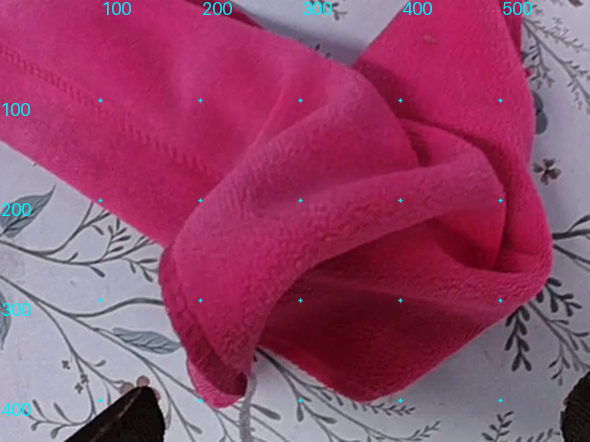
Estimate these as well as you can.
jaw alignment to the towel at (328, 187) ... left: 0.8 cm; up: 3.9 cm
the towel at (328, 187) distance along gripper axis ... 3.0 cm
